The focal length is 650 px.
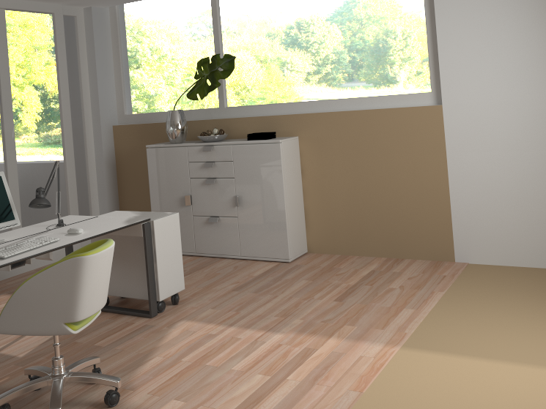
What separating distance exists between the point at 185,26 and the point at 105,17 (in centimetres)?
105

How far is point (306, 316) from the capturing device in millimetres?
4509

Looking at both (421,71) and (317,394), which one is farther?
(421,71)

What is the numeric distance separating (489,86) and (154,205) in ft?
11.0

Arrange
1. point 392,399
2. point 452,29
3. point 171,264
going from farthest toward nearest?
1. point 452,29
2. point 171,264
3. point 392,399

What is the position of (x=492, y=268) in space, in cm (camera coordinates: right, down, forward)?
(172, 48, 536)

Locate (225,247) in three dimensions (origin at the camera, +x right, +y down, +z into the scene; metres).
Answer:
(-0.45, 0.40, 6.18)

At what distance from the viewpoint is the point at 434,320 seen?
431cm

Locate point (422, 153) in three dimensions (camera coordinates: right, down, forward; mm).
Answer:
(1257, -436, 5522)

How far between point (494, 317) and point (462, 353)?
0.63 metres

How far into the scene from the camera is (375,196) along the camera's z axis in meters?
5.79

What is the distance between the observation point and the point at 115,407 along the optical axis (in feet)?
11.1

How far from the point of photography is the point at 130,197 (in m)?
7.13

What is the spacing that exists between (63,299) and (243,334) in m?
1.41

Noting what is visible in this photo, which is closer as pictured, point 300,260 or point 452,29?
point 452,29

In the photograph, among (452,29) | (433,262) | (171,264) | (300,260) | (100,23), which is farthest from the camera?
(100,23)

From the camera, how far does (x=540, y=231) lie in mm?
5222

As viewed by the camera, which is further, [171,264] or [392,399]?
[171,264]

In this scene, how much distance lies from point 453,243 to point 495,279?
1.84 ft

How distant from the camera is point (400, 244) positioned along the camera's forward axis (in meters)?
5.77

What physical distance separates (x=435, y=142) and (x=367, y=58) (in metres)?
0.96

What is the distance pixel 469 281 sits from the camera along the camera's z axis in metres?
5.06

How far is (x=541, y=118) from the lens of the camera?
504 centimetres
